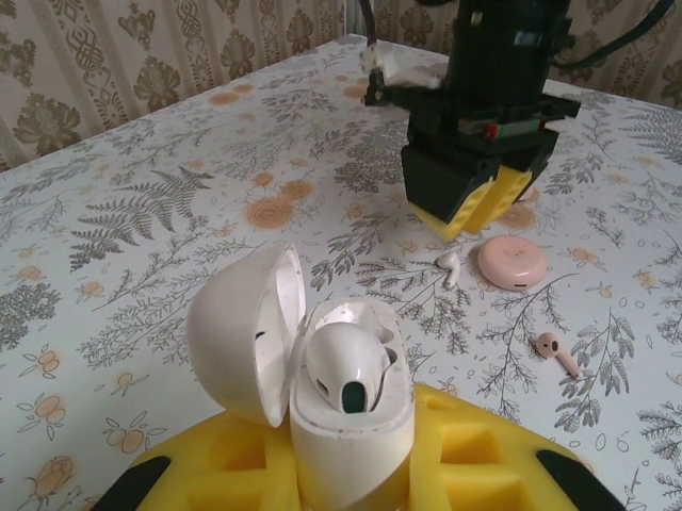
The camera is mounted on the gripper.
Against the seated earbud seen at [346, 359], is the pink earbud seen at [548, 346] nearer to or farther from the camera? Reply closer or farther. Return JSON.
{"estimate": "farther"}
The pink earbud seen at [548, 346] is the target. Does the charging case seen at [249, 325] need to go farther from the camera or closer to it to reach it? Answer with one word. Return JSON.
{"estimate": "farther"}
For the seated earbud seen at [346, 359], the stationary target, which direction must the pink earbud seen at [548, 346] be moved horizontally in the image? Return JSON.
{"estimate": "left"}
Would you say the seated earbud seen at [346, 359] is narrower than 2.5 cm? Return JSON.
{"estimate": true}
In the picture, would the charging case seen at [249, 325] be moved right or left to get to the pink earbud seen at [548, 346]? Return JSON.
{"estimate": "right"}
